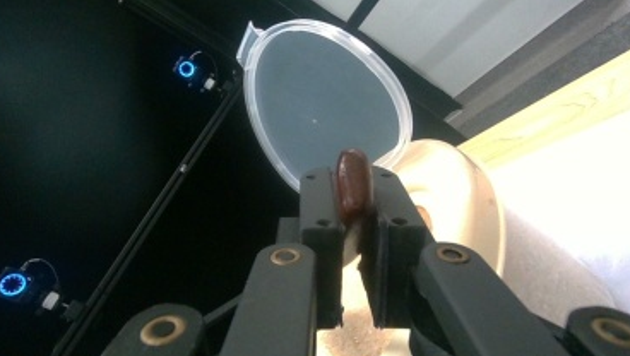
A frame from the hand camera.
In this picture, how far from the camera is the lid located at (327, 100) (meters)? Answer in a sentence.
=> The distance from the camera to the lid located at (327, 100) is 0.257 meters.
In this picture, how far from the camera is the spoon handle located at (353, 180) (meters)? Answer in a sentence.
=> The distance from the camera to the spoon handle located at (353, 180) is 0.092 meters.
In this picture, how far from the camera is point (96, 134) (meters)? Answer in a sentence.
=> The distance from the camera to point (96, 134) is 1.186 meters.
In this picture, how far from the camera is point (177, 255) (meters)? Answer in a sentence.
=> The distance from the camera to point (177, 255) is 1.184 meters.
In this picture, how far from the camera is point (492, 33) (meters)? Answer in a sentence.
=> The distance from the camera to point (492, 33) is 1.761 meters.
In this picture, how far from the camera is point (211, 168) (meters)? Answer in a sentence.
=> The distance from the camera to point (211, 168) is 1.333 meters.
